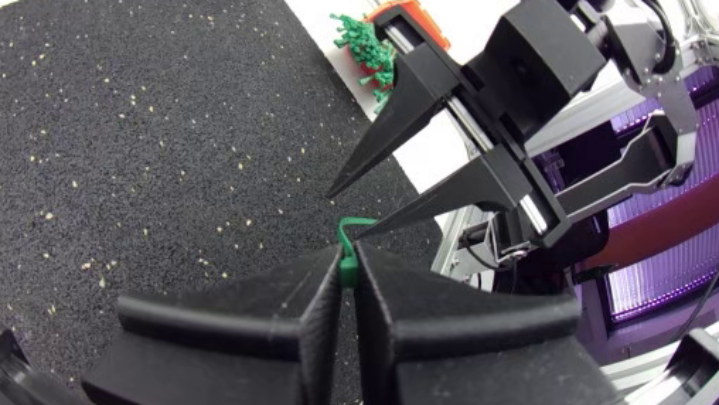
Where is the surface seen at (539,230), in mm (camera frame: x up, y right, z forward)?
(-18, 101, 160)

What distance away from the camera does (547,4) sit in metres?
0.09

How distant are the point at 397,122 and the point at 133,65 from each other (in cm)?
28.0

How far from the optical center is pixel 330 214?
15.11 inches

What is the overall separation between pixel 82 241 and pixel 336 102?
14.96 inches

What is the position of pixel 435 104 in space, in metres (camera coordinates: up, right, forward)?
(0.048, 0.038, 0.150)

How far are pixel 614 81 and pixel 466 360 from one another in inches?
33.10

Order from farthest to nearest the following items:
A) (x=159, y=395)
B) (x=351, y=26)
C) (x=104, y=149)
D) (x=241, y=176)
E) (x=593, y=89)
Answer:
(x=593, y=89), (x=351, y=26), (x=241, y=176), (x=104, y=149), (x=159, y=395)

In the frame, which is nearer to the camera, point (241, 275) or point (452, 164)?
point (241, 275)

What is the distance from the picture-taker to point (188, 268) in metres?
0.24

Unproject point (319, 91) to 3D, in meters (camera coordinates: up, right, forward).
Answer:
(0.159, -0.058, 0.439)

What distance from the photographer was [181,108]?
27.8cm

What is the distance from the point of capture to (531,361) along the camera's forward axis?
0.143ft

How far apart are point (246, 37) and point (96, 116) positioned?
0.23 meters

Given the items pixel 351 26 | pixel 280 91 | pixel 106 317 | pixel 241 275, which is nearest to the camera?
pixel 106 317

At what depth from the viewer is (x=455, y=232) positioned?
1.805ft

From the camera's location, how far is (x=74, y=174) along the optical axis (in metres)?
0.18

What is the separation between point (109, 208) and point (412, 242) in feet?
1.32

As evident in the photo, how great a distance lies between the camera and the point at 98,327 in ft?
0.56

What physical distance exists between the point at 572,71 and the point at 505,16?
0.108 ft

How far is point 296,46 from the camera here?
0.44 m

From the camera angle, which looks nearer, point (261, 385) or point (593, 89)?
point (261, 385)
